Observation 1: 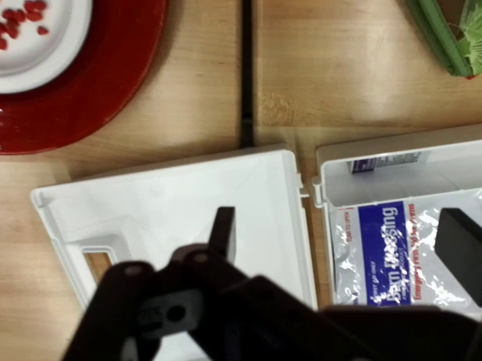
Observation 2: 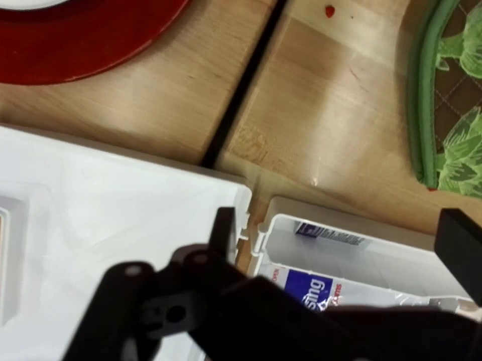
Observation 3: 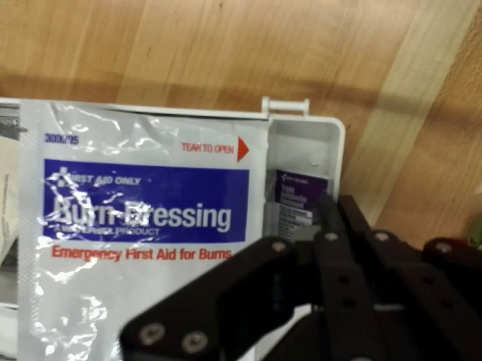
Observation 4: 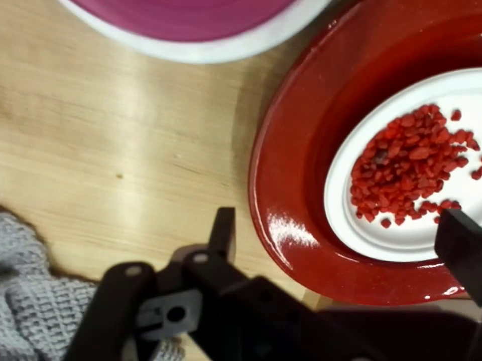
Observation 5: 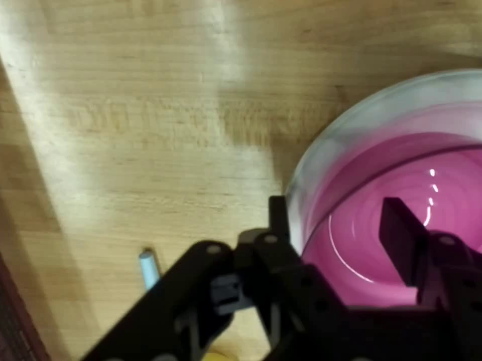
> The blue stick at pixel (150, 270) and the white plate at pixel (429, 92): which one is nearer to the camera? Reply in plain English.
The white plate is nearer the lens.
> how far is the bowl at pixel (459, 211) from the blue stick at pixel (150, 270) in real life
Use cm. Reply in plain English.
Straight line: 16.9 cm.
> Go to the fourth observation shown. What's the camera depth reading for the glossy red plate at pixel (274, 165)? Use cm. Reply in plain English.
The camera is 21.0 cm from the glossy red plate at pixel (274, 165).
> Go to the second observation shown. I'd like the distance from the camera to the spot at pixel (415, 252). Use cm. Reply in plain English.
Roughly 29.9 cm.
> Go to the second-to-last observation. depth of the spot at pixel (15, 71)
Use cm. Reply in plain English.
The camera is 19.6 cm from the spot at pixel (15, 71).
